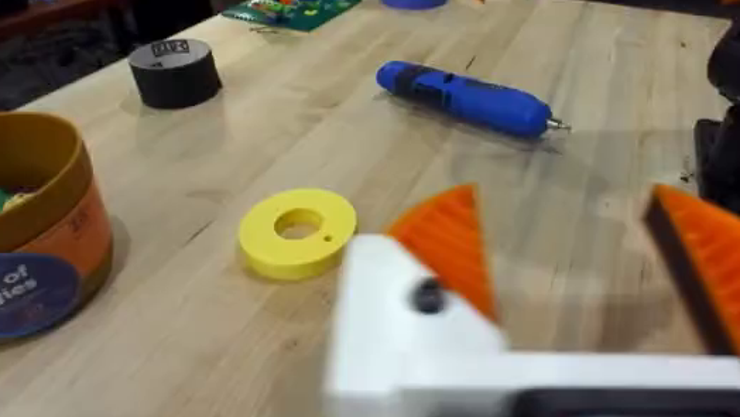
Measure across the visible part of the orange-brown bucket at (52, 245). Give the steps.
Actual size ≈ 14.5 cm
Edge pixels: (52, 116), (52, 325)
Size in the image = 325 - 116 = 209 px
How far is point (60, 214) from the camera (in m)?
0.308
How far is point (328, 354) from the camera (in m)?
0.327
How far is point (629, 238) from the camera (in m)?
0.422
